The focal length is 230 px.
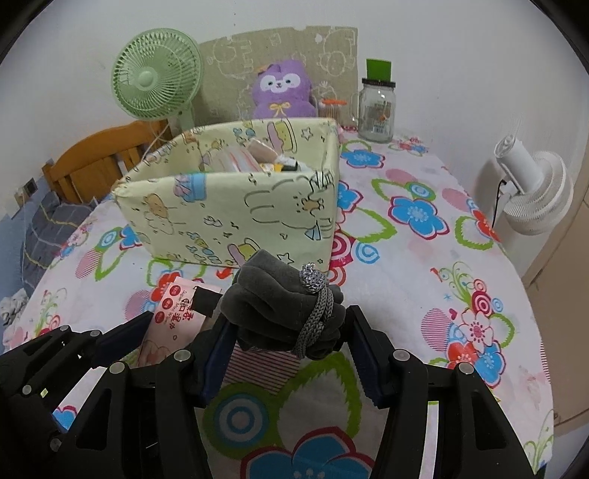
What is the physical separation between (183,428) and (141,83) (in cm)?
51.3

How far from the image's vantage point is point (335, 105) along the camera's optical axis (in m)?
0.441

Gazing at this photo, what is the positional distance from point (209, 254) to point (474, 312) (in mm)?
245

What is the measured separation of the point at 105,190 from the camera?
2.384 feet

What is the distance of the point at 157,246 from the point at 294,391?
18.0cm

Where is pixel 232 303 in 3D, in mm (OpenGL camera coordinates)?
(-28, -28, -97)

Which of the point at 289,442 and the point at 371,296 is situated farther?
the point at 371,296

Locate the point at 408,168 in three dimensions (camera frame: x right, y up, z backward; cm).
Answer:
(19.5, 12.4, -35.0)

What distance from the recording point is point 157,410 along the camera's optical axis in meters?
0.043

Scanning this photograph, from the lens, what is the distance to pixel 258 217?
0.512 ft

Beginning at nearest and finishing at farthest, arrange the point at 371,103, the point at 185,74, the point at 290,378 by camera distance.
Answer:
1. the point at 290,378
2. the point at 185,74
3. the point at 371,103

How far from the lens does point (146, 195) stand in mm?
153

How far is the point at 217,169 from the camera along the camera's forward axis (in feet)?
0.693

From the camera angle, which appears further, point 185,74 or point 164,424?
point 185,74

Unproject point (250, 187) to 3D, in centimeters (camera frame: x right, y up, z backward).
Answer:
(-2.7, 3.2, -13.9)

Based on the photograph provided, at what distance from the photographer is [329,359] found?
14.3 centimetres

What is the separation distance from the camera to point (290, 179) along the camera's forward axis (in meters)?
0.133

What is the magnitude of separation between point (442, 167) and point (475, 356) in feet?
1.181

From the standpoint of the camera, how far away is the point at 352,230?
240 millimetres

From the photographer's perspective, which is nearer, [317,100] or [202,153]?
[202,153]

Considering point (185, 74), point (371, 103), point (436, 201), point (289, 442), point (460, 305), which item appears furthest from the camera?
point (371, 103)

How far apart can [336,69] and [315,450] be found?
0.666 meters

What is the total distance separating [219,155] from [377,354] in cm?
22.2
